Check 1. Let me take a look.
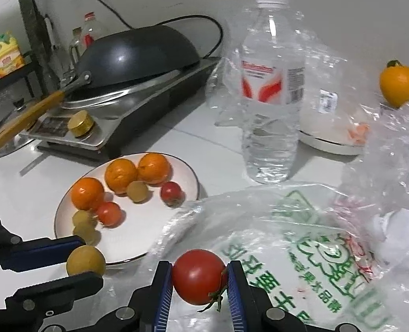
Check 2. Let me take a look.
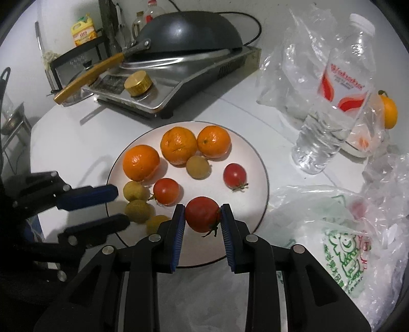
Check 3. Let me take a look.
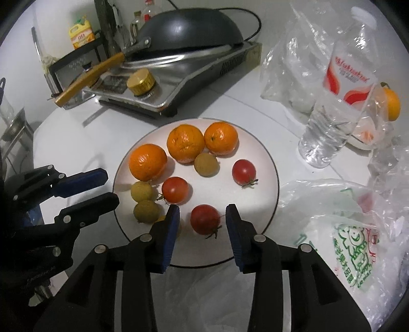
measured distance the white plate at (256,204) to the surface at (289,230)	0.049 metres
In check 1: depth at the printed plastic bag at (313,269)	0.199 metres
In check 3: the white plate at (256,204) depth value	0.151 metres
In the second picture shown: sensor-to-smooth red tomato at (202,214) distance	0.109 metres
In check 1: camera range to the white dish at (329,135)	0.313 metres
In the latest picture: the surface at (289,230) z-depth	0.139 metres
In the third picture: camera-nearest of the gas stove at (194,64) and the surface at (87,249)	the surface at (87,249)
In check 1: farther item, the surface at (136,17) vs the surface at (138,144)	the surface at (136,17)
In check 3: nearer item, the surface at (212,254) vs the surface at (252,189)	the surface at (212,254)
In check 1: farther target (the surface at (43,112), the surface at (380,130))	the surface at (43,112)
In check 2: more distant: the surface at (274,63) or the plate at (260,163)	the surface at (274,63)
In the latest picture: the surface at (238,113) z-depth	0.258 metres
